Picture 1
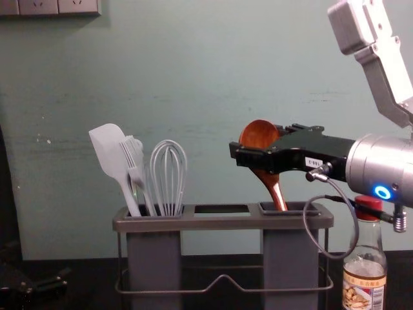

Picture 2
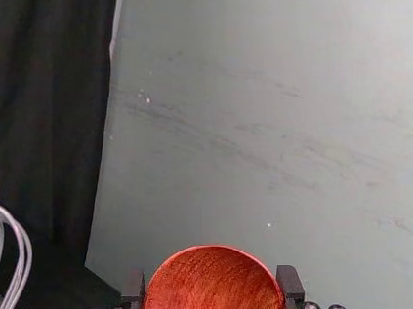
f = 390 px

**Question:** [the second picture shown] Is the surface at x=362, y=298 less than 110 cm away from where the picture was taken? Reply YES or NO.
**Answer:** YES

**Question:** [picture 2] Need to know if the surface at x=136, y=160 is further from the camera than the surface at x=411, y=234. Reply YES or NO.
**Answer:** YES

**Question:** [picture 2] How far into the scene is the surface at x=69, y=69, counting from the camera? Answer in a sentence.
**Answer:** From the look of it, the surface at x=69, y=69 is 78.4 cm from the camera.

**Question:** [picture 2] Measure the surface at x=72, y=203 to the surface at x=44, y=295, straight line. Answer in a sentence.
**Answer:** The distance of the surface at x=72, y=203 from the surface at x=44, y=295 is about 43.8 cm.

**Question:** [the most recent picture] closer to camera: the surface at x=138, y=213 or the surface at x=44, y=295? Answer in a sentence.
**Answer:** Between the surface at x=138, y=213 and the surface at x=44, y=295, the lens is nearest to the surface at x=44, y=295.

